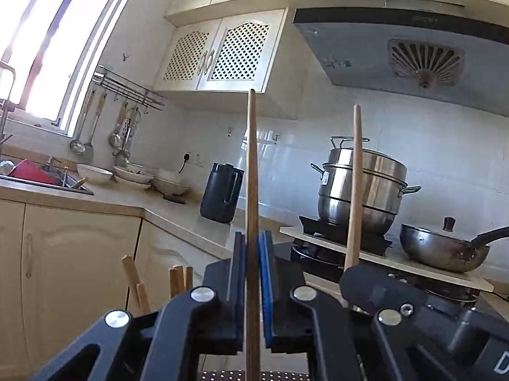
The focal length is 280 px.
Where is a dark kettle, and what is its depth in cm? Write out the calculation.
Position in the image: (218, 203)
Opposite edges: (205, 188), (238, 196)
Apparent size = √((238 - 205)² + (196 - 188)²) = 34 px
True size ≈ 13.7 cm
Depth = focal length × true size / apparent size = 280 × 13.7 / 34 = 112.8 cm
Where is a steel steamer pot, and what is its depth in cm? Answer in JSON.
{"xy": [384, 175], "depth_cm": 74.9}
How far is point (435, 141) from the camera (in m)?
0.974
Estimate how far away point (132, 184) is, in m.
1.284
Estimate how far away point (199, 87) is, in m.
1.284
